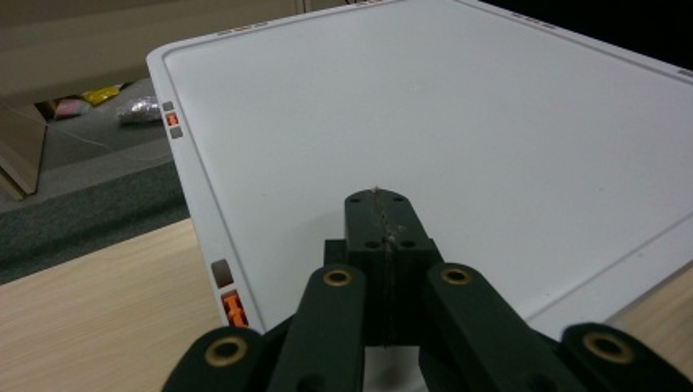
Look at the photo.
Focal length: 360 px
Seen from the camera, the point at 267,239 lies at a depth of 0.100 m.
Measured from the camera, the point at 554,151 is 0.145 m away.
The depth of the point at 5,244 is 1.195 m.
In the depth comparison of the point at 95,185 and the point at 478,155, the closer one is the point at 478,155.
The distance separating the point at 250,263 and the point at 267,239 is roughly 0.014 m.
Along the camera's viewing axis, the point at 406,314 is 0.078 m out.
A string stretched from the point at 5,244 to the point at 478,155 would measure 1.612 m.
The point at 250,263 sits 0.109 m from the camera.
